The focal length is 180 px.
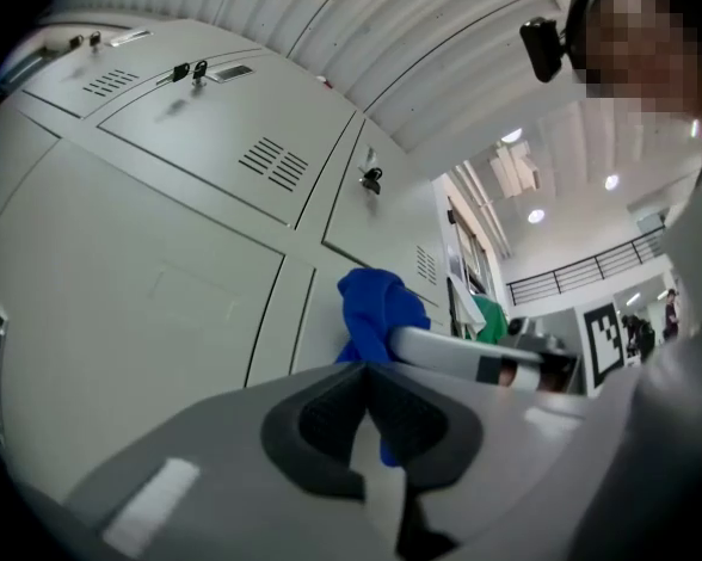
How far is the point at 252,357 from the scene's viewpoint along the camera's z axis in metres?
0.120

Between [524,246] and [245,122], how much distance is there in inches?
290.73

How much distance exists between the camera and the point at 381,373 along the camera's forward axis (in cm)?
9.1

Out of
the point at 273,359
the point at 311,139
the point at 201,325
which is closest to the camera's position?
the point at 201,325

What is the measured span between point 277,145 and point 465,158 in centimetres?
148.0

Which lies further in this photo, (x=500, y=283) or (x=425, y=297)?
(x=500, y=283)

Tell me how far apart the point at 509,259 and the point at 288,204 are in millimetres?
7378

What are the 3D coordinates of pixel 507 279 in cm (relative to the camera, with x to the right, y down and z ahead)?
(531.9, 2.9, 490.3)

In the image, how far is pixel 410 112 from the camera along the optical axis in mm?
1012

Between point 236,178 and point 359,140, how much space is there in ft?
0.894

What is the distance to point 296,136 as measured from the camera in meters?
0.203

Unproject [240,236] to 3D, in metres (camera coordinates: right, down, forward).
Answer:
(-0.093, -0.036, 0.137)

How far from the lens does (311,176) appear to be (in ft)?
0.661

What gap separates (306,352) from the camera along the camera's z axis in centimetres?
14.7

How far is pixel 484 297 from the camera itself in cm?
91.9

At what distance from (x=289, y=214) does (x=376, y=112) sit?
1534 millimetres

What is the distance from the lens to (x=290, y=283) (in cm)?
15.5

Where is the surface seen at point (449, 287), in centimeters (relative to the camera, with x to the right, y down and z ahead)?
(54.0, 4.0, 91.0)

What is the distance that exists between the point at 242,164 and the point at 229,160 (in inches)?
0.55

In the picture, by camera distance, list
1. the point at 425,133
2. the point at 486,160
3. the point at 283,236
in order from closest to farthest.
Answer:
the point at 283,236 → the point at 425,133 → the point at 486,160

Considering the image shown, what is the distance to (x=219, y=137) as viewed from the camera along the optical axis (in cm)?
13.6

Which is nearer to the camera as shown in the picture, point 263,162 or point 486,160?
point 263,162

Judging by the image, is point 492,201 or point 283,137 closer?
point 283,137
